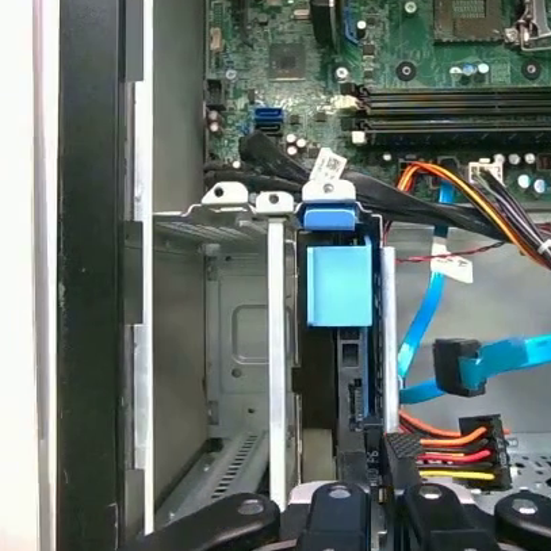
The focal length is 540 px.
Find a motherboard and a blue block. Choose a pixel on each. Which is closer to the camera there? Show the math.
Motherboard: at (363, 38), depth ~ 32.2 cm
Blue block: at (339, 271), depth ~ 17.6 cm
Depths: 17.6 < 32.2
Closer: blue block
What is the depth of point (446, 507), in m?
0.11
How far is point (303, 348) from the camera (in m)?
0.18
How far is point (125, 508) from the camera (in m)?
0.16
